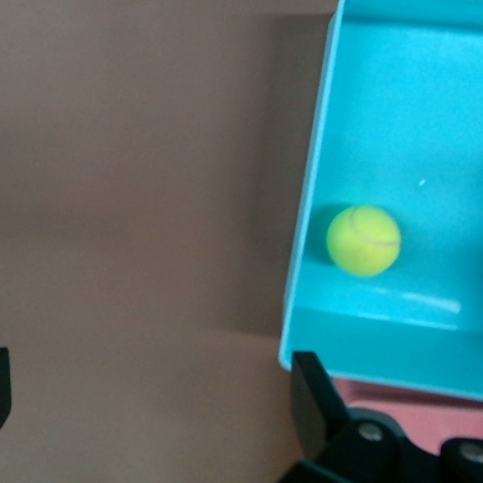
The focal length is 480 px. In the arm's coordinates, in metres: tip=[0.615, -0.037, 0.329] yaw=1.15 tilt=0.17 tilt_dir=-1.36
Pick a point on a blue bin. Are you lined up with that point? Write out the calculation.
Blue bin: at (446, 126)
Spot straight below the gripper: (217, 176)
Offset right in the picture: about 0.215 m
Offset up in the picture: about 0.050 m
Picture right, in the arm's axes = (cos(yaw), sin(yaw)) = (cos(1.15), sin(1.15)) = (0.408, 0.913)
Picture up, in the arm's axes = (-sin(yaw), cos(yaw)) = (-0.913, 0.408)
Move = offset right * picture right + offset up * picture up = 0.215 * (0.408, 0.913) + 0.050 * (-0.913, 0.408) = (0.042, 0.217) m
Target = tip + move = (0.615, -0.037) + (0.042, 0.217) = (0.657, 0.180) m
Distance to move = sqrt(0.042^2 + 0.217^2) = 0.221 m
Lined up (within 0.02 m)? 0.221 >= 0.02, so no
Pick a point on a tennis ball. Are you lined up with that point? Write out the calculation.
Tennis ball: at (363, 235)
Spot straight below the gripper: (217, 176)
Offset right in the picture: about 0.134 m
Offset up in the picture: about -0.042 m
Picture right, in the arm's axes = (cos(yaw), sin(yaw)) = (cos(1.15), sin(1.15)) = (0.408, 0.913)
Picture up, in the arm's axes = (-sin(yaw), cos(yaw)) = (-0.913, 0.408)
Move = offset right * picture right + offset up * picture up = 0.134 * (0.408, 0.913) + (-0.042) * (-0.913, 0.408) = (0.093, 0.105) m
Target = tip + move = (0.615, -0.037) + (0.093, 0.105) = (0.708, 0.068) m
Distance to move = sqrt(0.093^2 + 0.105^2) = 0.140 m
Lined up (within 0.02 m)? 0.140 >= 0.02, so no
